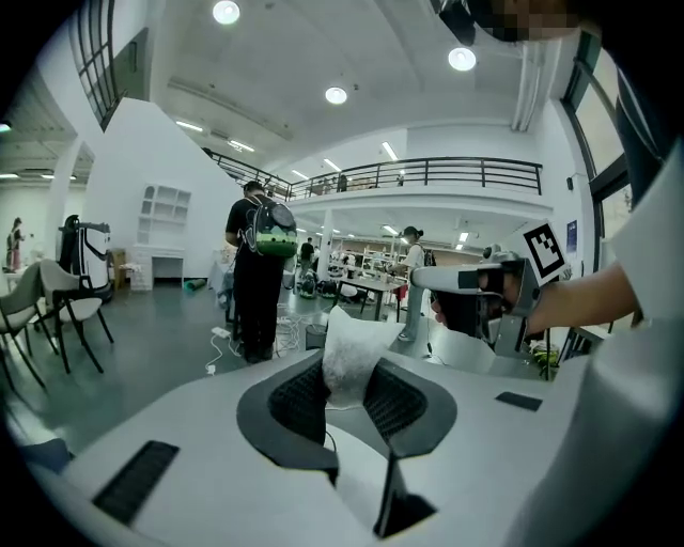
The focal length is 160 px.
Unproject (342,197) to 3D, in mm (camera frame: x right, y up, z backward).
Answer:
(23, 2586, -5461)

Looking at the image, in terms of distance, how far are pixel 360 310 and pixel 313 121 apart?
8.39 m

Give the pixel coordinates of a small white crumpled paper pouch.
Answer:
(347, 354)

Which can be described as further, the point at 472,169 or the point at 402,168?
the point at 402,168

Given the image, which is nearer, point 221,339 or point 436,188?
point 221,339

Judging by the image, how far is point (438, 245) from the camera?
370.29 inches

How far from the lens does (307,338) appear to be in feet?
6.13

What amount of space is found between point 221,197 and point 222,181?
48.4cm

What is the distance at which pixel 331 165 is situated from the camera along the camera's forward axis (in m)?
8.99

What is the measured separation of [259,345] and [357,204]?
4.97 m

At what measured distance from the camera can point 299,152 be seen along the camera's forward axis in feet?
24.41

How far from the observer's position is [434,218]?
481.0cm

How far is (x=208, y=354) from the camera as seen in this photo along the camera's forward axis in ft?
4.55

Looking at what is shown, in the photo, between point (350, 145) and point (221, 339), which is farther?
point (350, 145)

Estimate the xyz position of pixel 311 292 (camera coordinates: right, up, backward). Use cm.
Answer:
(-84.2, -62.5, -441.8)

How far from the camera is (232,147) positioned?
7.30 metres

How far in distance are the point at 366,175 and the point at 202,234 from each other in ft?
19.36

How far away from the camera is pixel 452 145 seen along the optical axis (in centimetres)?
379.9
